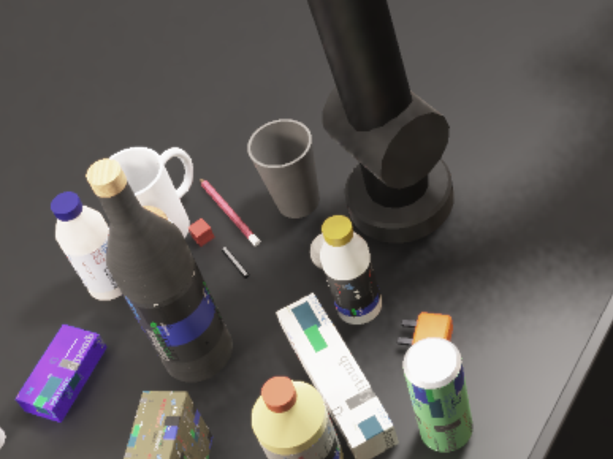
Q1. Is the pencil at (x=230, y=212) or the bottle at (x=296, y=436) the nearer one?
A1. The bottle.

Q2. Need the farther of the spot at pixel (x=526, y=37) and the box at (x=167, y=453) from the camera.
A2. The spot at pixel (x=526, y=37).

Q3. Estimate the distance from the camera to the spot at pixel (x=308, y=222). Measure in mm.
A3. Approximately 1291 mm.

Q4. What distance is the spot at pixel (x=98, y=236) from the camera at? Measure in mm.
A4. Approximately 1209 mm.

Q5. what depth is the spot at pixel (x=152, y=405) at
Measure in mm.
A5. Approximately 1069 mm.

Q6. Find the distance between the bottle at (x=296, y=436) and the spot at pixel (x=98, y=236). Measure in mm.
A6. Approximately 344 mm.

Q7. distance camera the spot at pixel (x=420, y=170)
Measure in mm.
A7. Approximately 1175 mm.

